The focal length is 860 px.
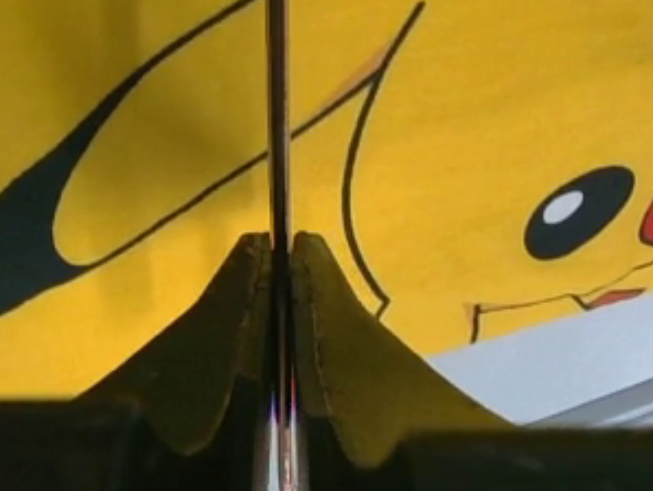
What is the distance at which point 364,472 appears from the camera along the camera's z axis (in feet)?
0.147

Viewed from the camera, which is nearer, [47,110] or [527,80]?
[47,110]

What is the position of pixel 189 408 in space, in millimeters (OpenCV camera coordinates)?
(-12, 14, 77)

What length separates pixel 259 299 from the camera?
119mm

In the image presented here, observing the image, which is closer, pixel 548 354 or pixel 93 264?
pixel 93 264

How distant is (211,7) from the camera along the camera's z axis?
118mm

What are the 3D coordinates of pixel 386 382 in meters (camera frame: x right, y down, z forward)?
(0.006, 0.013, 0.086)

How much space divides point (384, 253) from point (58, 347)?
0.071 meters

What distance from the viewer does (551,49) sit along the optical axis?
0.155 m

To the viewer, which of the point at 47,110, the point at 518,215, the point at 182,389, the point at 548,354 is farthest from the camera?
the point at 548,354

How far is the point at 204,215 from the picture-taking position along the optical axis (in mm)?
156

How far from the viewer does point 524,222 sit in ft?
0.661

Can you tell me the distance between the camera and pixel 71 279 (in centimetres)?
15.5

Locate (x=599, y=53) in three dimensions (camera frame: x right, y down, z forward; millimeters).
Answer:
(52, -36, 162)

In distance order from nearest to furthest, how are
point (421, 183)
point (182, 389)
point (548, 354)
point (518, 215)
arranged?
point (182, 389), point (421, 183), point (518, 215), point (548, 354)

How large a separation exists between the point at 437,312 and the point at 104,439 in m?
0.188

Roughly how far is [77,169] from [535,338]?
182mm

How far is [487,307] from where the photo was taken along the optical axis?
9.10 inches

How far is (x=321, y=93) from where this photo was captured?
14.1 centimetres

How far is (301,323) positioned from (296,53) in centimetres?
4.6

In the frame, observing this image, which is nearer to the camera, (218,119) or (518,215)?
(218,119)

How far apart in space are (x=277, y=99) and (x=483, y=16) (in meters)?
0.039
